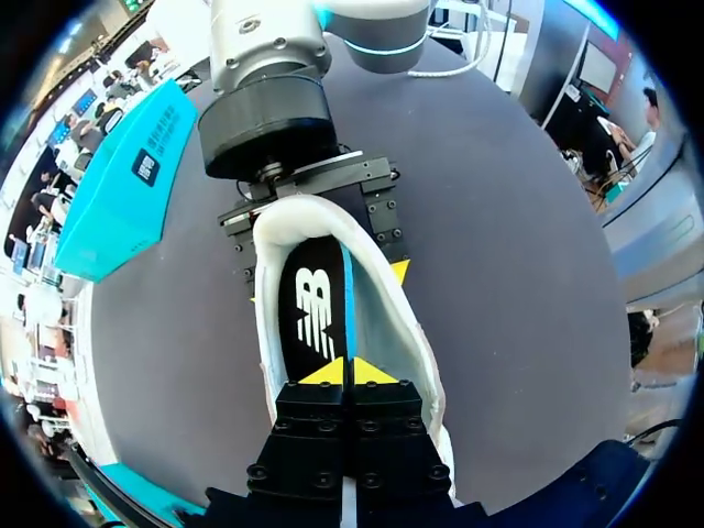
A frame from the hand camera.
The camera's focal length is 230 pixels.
1. At which pixel can you see a shoe, and how far away, in meters? Answer skip if you can't see it.
(265, 319), 0.125 m
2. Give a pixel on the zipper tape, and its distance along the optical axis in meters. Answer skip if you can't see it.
skip
